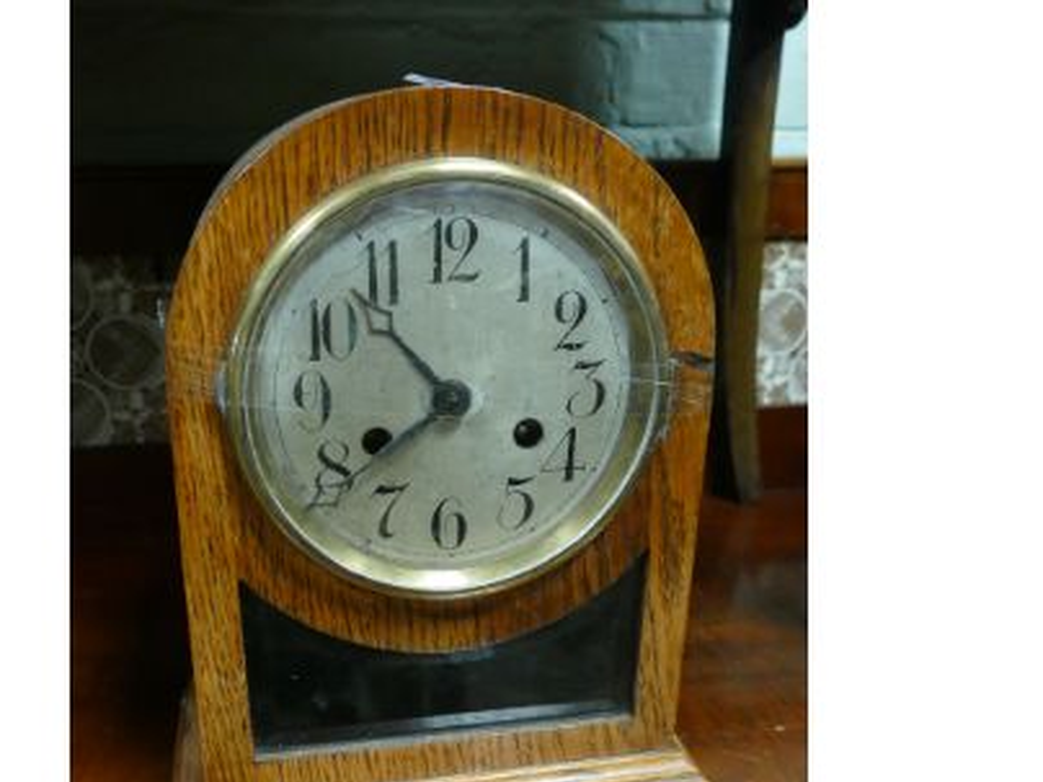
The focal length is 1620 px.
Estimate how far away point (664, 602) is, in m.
0.624
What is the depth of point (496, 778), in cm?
62.9
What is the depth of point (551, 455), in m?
0.594
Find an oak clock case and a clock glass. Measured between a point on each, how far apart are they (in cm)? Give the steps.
Oak clock case: at (435, 507), depth ~ 59.1 cm
Clock glass: at (445, 375), depth ~ 57.3 cm
Gap across the image ~ 4.7 cm
Depth gap = 59.1 - 57.3 = 1.8 cm
Straight-line distance = sqrt(gap across the image**2 + depth gap**2) = sqrt(4.7**2 + 1.8**2) = 5.0 cm
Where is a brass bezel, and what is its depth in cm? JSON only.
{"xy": [595, 494], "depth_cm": 60.0}
